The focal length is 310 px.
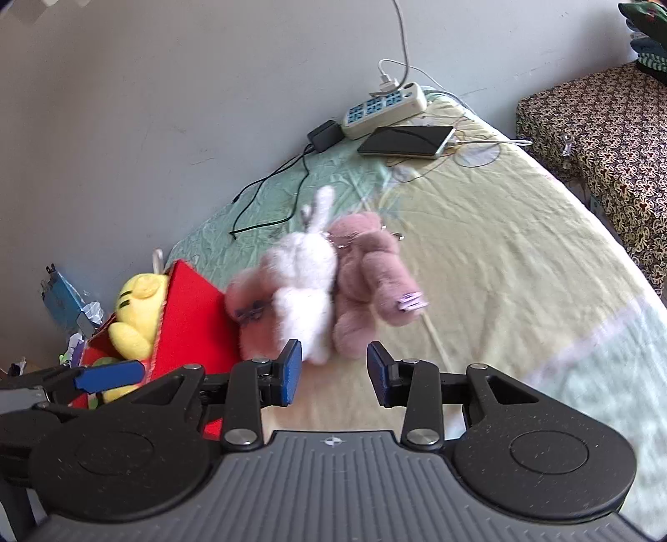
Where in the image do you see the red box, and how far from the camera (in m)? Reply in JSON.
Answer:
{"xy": [187, 316], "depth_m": 0.307}

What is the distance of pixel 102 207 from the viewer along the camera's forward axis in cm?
67.2

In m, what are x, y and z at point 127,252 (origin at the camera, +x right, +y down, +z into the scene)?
(-0.616, -0.054, 0.781)

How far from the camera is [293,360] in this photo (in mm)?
115

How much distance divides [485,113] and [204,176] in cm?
70.0

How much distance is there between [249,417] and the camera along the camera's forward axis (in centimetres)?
6.3

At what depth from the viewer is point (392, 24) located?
0.48 m

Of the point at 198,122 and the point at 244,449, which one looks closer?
the point at 244,449

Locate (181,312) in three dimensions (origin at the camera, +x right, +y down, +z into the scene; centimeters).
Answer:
(-16.2, 4.5, 30.2)

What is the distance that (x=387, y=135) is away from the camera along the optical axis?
48.7 cm

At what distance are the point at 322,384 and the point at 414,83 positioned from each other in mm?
550

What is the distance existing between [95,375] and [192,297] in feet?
0.56

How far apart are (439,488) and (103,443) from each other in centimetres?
6.6

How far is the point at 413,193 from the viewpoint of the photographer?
38.5 centimetres

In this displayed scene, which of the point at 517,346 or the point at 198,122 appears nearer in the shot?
the point at 517,346

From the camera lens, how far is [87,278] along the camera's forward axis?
819mm

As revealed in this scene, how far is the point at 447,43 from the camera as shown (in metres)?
0.52

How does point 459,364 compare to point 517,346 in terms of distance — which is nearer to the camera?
point 517,346
